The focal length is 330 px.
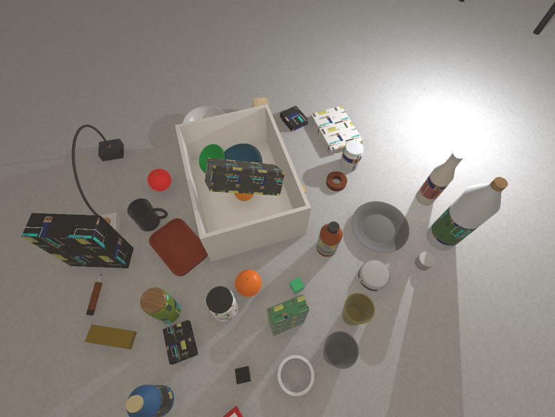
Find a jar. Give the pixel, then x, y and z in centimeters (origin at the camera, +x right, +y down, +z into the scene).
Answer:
(160, 305), at (-27.7, 22.9, 77.5)

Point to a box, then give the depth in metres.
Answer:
(180, 342), 0.842 metres

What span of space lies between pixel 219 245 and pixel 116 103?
0.800 meters

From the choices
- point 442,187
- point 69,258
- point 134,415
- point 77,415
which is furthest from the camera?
point 442,187

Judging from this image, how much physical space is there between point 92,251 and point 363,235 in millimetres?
766

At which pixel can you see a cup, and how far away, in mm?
(340, 349), 858 mm

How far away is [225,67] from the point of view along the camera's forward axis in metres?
1.393

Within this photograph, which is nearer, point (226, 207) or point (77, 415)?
point (77, 415)

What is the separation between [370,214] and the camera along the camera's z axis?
3.442ft

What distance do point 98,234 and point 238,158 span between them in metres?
0.459

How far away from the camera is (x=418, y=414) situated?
0.793 m

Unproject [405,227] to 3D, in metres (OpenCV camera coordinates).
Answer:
(0.397, 0.059, 1.013)

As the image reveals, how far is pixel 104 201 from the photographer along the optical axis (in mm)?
1074

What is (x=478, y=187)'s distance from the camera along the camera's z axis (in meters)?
0.791

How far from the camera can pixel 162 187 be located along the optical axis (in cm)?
105.3

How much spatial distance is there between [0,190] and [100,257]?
1.731 feet

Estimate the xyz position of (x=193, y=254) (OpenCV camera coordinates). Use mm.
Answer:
(-252, 137, 985)

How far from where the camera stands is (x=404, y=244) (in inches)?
38.69

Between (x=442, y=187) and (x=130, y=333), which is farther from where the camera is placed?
(x=442, y=187)

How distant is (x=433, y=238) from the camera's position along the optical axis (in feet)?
3.222
